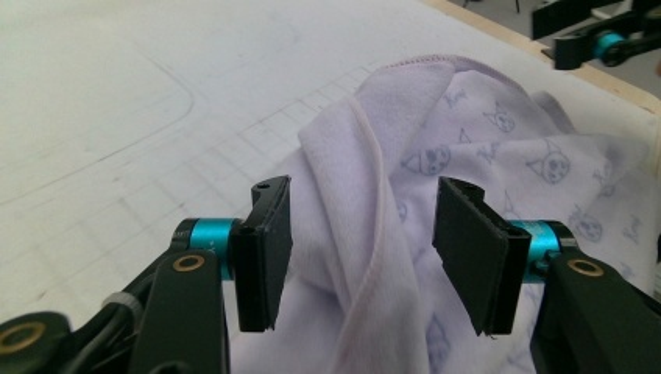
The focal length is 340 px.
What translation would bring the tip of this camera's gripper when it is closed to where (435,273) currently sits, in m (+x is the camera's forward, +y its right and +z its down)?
(0.024, 0.032, 0.029)

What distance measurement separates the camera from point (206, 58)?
0.270m

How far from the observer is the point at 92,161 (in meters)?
0.187

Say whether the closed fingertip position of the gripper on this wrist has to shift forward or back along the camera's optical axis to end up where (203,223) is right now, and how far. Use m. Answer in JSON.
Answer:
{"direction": "back", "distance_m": 0.033}

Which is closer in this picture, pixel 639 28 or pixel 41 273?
pixel 41 273

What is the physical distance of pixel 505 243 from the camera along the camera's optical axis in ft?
0.226

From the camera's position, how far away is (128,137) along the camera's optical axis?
0.203m

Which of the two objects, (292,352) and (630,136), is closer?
(292,352)

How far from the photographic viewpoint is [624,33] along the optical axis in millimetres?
202

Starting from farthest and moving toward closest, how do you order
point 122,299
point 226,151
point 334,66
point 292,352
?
point 334,66
point 226,151
point 292,352
point 122,299

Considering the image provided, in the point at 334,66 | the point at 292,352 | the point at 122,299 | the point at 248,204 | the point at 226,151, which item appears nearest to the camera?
the point at 122,299

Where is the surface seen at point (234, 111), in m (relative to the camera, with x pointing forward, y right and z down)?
(0.234, -0.066, -0.051)

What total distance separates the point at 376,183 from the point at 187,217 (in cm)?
10.1

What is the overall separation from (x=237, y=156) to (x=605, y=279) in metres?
0.184

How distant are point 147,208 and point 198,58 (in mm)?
148

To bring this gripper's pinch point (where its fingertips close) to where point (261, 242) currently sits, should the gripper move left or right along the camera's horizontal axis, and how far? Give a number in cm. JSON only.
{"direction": "left", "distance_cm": 2.5}

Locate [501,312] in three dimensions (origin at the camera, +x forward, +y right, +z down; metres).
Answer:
(0.070, 0.036, 0.027)

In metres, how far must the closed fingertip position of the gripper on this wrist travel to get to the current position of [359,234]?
0.014

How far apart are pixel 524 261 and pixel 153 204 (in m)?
0.170

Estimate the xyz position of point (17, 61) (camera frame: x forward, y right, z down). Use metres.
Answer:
(0.230, -0.214, -0.085)

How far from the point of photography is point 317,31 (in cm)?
33.1

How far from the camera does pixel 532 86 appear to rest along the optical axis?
0.336 metres

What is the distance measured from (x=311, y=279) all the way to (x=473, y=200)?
9.4 centimetres

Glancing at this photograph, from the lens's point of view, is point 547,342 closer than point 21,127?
Yes

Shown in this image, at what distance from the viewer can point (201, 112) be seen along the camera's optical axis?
228 millimetres

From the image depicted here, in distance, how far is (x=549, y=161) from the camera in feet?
0.602

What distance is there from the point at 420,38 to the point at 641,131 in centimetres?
22.9
